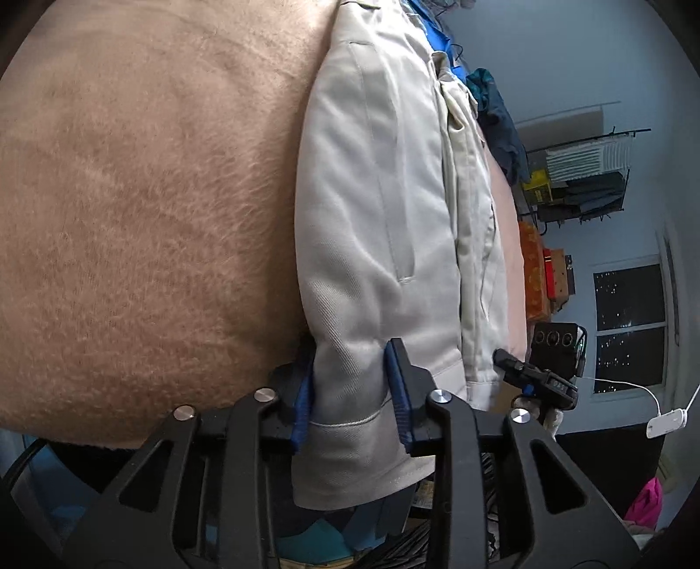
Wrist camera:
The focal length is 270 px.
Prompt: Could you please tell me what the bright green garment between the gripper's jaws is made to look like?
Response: It's actually pale, off-white or beige, not green.

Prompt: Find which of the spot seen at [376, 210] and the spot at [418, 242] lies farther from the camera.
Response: spot at [418, 242]

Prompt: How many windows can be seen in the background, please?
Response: One window.

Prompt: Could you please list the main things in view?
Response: Black grippers, pale garment, fuzzy tan surface, hanging clothes, window, boxes, white cable, pink item.

